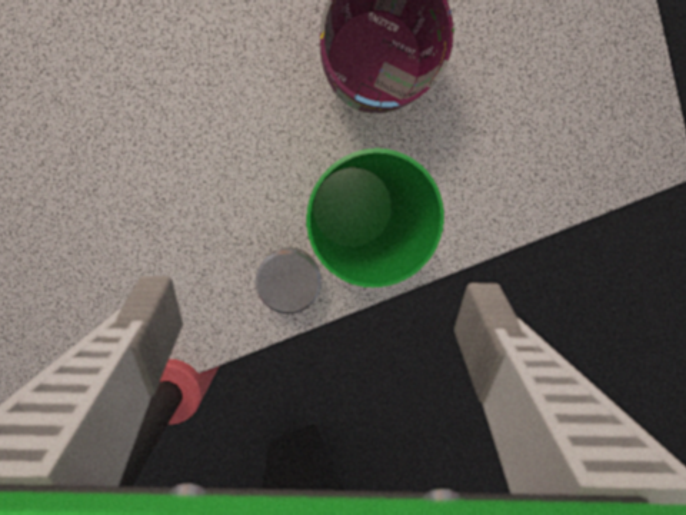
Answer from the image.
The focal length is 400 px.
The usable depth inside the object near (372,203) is 19 centimetres.
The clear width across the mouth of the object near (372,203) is 11 centimetres.
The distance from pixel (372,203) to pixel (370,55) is 18 centimetres.
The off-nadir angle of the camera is 11 deg.
